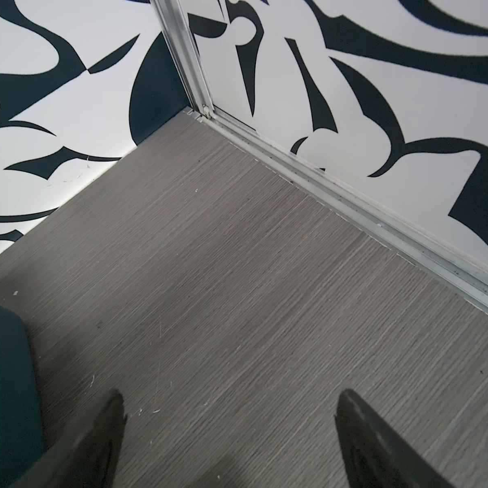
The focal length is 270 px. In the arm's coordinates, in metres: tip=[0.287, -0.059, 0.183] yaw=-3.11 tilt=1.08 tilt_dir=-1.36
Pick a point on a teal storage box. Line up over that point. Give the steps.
Teal storage box: pixel (7, 337)
Going straight down, the gripper lands at: (301, 425)
Offset right in the picture: about -0.313 m
Offset up in the picture: about 0.079 m
Picture right, in the arm's axes = (cos(yaw), sin(yaw)) = (cos(-3.11), sin(-3.11)) = (-1.000, -0.032)
Picture up, in the arm's axes = (-sin(yaw), cos(yaw)) = (0.032, -1.000)
Move = offset right * picture right + offset up * picture up = -0.313 * (-1.000, -0.032) + 0.079 * (0.032, -1.000) = (0.316, -0.069) m
Target = tip + move = (0.287, -0.059) + (0.316, -0.069) = (0.603, -0.128) m
Distance to move = sqrt(0.316^2 + (-0.069)^2) = 0.323 m
Lined up already (within 0.02 m)? 0.323 >= 0.02, so no
